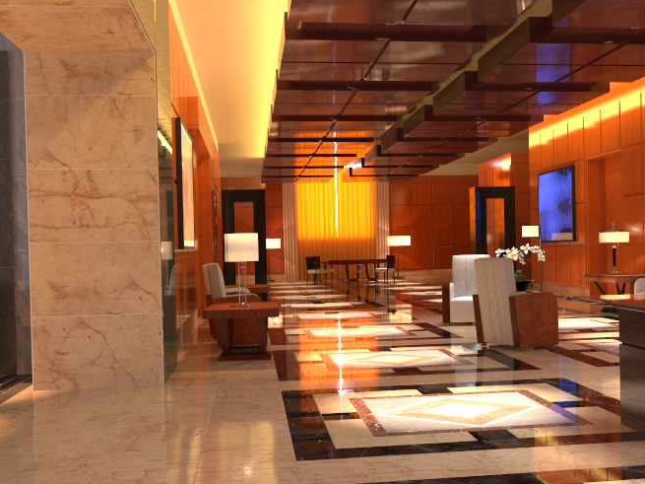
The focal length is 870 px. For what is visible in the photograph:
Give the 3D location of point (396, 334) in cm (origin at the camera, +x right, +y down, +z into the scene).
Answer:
(93, 116, 1092)

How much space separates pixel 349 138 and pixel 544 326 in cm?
972

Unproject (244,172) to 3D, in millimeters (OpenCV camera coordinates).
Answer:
(-2773, -2471, 31674)

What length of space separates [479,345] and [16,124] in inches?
204

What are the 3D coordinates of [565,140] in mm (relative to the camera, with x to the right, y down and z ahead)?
(4730, -1976, 16732)

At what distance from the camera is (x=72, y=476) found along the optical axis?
14.4 ft

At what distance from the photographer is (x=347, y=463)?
442cm

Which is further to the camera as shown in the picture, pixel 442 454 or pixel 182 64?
pixel 182 64

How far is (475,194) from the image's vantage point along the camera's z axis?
67.3ft

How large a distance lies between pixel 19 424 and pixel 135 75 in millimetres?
3000

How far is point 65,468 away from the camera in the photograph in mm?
4546

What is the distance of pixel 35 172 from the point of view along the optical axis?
7254mm

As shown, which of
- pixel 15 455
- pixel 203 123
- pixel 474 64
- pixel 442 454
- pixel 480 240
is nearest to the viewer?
pixel 442 454

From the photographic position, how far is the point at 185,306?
10.6 meters

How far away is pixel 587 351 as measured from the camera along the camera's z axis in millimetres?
8645

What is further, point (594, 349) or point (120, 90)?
point (594, 349)

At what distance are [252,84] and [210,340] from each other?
687 centimetres

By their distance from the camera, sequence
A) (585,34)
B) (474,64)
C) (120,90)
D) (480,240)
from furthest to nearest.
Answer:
(480,240) → (474,64) → (585,34) → (120,90)

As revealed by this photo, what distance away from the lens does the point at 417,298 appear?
734 inches

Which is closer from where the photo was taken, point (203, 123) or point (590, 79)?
point (590, 79)

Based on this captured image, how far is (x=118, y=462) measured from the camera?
4636mm

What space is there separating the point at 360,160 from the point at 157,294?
1696 centimetres

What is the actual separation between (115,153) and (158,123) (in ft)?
1.38
